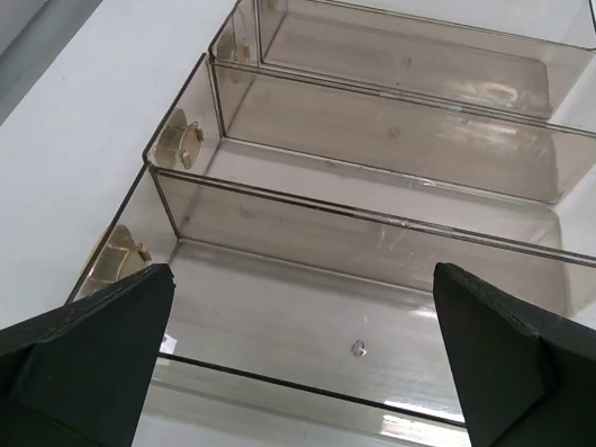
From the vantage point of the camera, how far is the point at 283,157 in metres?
0.288

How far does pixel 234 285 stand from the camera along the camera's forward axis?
237 mm

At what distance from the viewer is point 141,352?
5.03 inches

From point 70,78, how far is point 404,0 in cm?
27.1

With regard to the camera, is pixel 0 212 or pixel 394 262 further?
pixel 0 212

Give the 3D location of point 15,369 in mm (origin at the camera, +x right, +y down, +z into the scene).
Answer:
(-48, 25, 77)

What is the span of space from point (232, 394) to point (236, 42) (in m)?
0.212

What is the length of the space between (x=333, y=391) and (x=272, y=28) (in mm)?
274

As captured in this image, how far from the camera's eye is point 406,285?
23.8cm

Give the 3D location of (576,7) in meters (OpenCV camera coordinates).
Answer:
(0.199, -0.155, 0.304)

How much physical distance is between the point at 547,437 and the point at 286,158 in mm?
233

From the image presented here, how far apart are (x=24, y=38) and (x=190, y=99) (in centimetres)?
32.2

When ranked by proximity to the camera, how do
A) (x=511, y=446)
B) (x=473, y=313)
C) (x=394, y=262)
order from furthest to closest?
1. (x=394, y=262)
2. (x=473, y=313)
3. (x=511, y=446)

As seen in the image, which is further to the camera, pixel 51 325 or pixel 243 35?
pixel 243 35

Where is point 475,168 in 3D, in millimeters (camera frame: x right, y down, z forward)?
(116, -36, 282)

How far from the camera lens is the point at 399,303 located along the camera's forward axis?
9.16 inches

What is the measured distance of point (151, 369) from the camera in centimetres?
13.6

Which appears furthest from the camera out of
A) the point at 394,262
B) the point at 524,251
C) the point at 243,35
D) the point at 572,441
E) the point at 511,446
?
the point at 243,35

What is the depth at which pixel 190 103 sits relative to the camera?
9.66 inches

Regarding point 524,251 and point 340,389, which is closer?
point 524,251

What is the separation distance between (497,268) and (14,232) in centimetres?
26.0

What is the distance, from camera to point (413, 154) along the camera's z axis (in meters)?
0.290

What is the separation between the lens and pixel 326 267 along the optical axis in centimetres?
24.2
